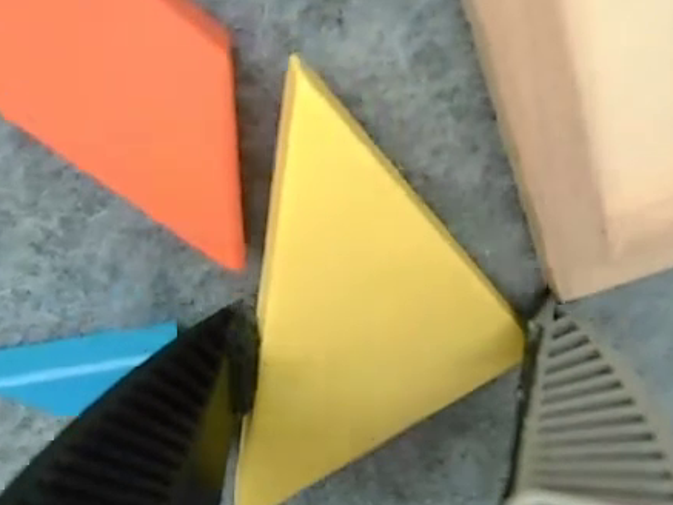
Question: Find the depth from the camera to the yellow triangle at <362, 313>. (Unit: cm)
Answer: 11.1

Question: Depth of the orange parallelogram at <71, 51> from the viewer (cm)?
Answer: 7.8

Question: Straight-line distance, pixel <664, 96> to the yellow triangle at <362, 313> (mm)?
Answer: 54

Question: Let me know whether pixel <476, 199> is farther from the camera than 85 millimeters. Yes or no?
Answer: Yes

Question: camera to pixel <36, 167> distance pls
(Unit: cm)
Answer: 9.8

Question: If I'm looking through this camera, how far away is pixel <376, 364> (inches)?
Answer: 4.6

